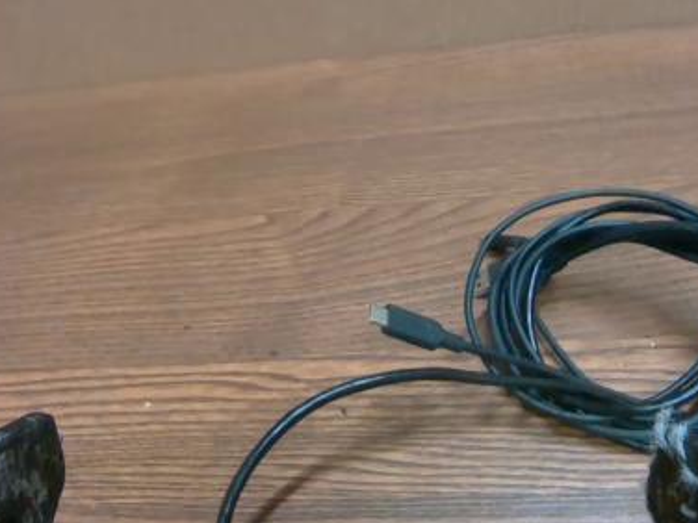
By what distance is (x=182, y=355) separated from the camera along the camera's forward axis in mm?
308

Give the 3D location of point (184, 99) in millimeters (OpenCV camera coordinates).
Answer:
(-151, -149, 552)

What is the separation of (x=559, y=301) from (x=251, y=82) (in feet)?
1.240

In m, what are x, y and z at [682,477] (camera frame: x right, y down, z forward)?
(0.048, 0.031, 0.087)

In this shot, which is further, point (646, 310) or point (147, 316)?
point (147, 316)

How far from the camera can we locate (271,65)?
58.6cm

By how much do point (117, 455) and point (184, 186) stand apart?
218 millimetres

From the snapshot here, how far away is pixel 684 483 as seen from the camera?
0.285 ft

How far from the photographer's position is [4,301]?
1.191 feet

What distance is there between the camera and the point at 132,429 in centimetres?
27.8

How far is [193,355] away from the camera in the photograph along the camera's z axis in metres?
0.307

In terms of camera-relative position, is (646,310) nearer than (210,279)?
Yes

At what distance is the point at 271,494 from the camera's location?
24.3 cm

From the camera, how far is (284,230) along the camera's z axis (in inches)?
14.78

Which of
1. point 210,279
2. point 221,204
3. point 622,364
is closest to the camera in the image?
point 622,364

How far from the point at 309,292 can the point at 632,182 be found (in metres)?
0.208

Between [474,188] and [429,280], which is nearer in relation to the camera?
[429,280]

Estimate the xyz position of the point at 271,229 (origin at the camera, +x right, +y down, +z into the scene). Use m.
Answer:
(-0.048, -0.021, 0.379)

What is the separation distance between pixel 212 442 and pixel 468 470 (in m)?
0.110

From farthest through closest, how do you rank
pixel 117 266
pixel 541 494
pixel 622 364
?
pixel 117 266 > pixel 622 364 > pixel 541 494

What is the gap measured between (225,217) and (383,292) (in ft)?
0.432

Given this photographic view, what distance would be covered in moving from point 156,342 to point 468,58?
374 millimetres

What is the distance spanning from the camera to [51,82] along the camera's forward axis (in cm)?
61.8
